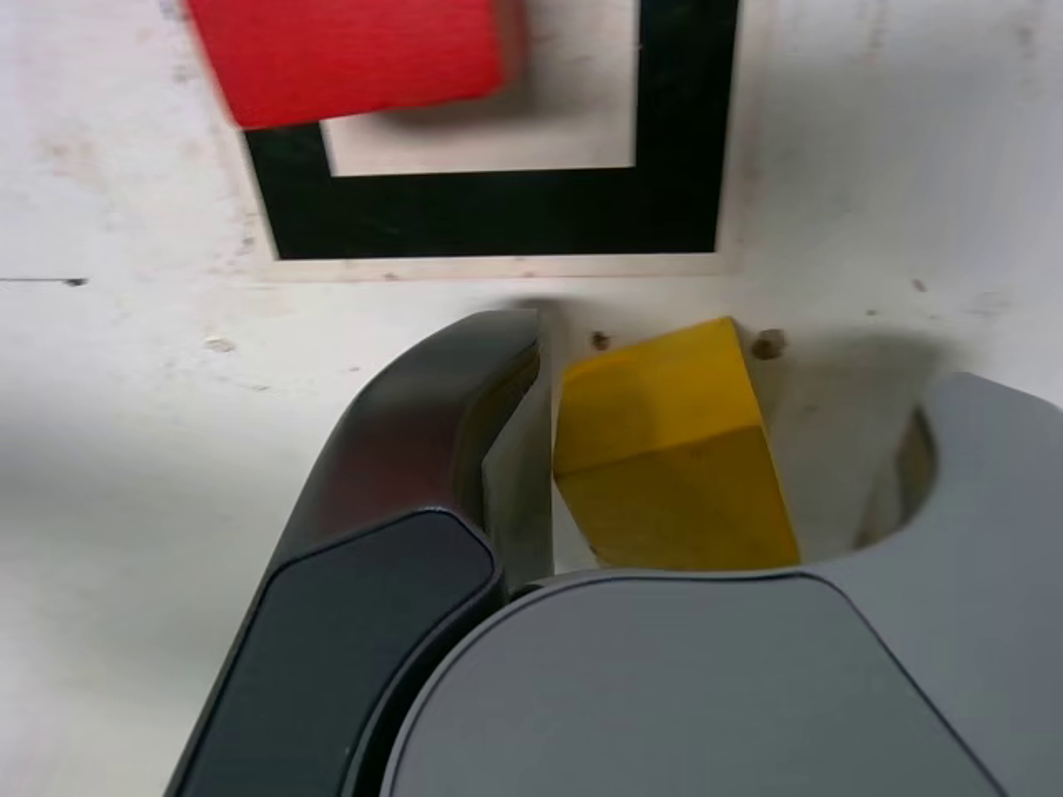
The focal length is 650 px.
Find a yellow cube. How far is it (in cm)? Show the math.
Position in the image: (622, 474)
Edge pixels: (563, 494), (765, 439)
Span in pixels = sqrt((765 - 563)^2 + (494 - 439)^2) = 209 px
Actual span ≈ 3.7 cm
Depth = focal length * actual span / span in pixels = 650 * 3.7 / 209 = 11.5 cm
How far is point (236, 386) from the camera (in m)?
0.172
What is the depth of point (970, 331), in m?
0.138
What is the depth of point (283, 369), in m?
0.167
